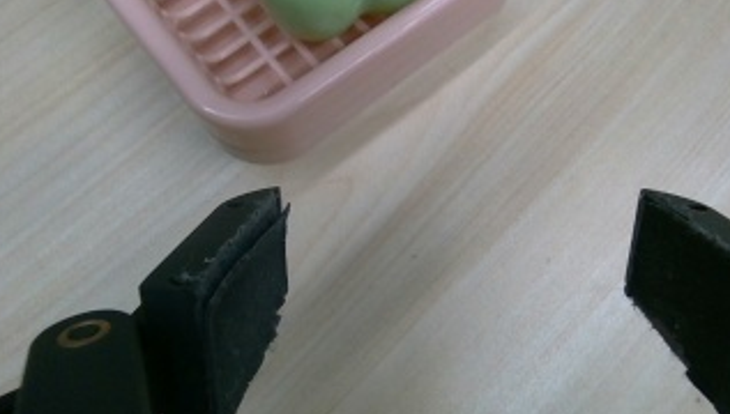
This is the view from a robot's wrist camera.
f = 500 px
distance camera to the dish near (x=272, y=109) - 0.14 metres
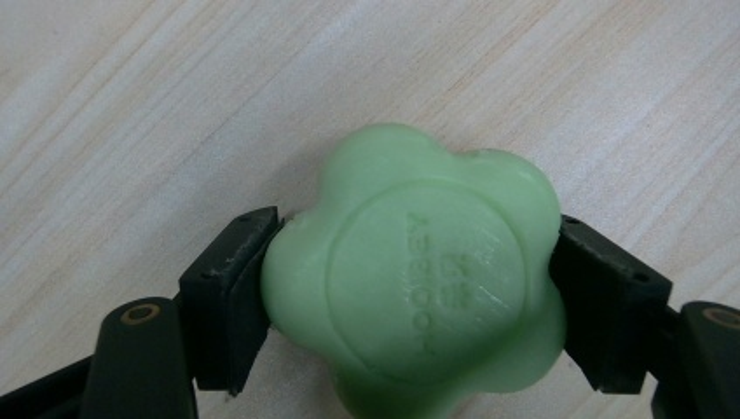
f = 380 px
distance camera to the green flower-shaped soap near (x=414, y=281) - 0.07 metres
